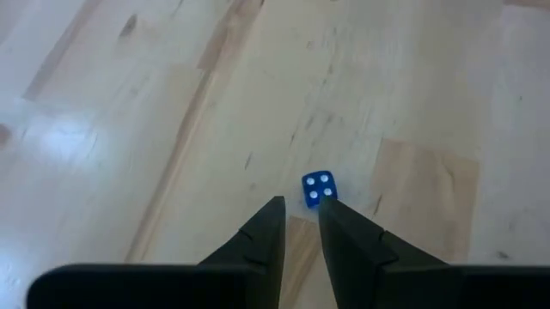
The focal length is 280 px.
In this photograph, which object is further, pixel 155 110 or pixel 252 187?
pixel 155 110

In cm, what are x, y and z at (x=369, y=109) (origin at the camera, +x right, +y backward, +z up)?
(4.7, -14.2, 2.4)

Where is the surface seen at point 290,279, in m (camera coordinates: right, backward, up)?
(0.006, -0.121, -0.054)

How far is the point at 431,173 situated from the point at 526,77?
71 millimetres

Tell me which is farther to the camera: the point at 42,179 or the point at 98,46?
the point at 98,46

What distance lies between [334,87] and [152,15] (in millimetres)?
133

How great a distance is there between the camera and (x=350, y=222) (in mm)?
81

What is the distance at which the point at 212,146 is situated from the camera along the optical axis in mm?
147

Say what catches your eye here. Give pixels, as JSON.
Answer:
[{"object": "tiny blue die", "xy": [319, 190]}]

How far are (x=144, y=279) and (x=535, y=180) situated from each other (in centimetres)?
15.6

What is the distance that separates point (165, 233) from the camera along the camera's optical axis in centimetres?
13.5

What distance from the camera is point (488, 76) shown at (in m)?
0.139

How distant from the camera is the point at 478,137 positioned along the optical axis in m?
0.130

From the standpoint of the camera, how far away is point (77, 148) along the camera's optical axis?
0.158m

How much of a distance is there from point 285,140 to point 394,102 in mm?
59

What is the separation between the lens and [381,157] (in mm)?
133

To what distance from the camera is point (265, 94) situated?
15.3cm

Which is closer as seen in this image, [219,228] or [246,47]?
[219,228]
